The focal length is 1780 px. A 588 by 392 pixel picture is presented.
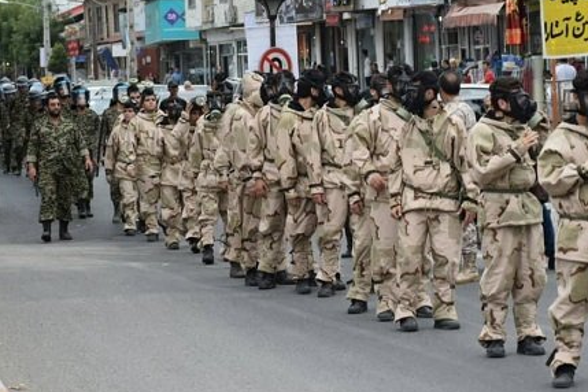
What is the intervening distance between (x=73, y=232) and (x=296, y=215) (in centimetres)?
889

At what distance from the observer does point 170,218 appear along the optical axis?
20.8 meters

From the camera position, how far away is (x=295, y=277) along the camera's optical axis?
15841 millimetres

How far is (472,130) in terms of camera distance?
1151cm

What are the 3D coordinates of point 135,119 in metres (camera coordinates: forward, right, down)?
(22.22, -1.98, -0.95)

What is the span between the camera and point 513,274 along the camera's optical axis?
11.4 m

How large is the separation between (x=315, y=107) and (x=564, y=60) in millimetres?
15330

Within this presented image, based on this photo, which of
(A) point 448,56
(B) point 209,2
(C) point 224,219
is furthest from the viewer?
(B) point 209,2

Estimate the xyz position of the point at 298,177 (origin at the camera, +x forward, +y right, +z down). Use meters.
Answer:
(15.63, 0.04, -0.16)

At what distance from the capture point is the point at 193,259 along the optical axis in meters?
19.3

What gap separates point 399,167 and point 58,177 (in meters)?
9.99

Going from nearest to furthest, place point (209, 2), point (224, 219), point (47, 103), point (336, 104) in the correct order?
point (336, 104), point (224, 219), point (47, 103), point (209, 2)

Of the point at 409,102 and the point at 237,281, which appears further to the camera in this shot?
the point at 237,281

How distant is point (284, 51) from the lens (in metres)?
28.3

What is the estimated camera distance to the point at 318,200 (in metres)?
14.9

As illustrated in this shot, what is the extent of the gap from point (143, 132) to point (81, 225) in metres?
3.45

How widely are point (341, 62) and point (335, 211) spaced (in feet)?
140

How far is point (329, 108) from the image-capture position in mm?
15010

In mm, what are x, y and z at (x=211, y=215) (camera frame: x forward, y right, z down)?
(18794, -867, 209)

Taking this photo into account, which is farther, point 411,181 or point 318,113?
point 318,113

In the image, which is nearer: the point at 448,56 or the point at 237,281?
the point at 237,281

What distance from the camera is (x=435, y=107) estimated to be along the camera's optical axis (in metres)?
12.7

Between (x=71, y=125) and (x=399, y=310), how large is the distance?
10.4 meters
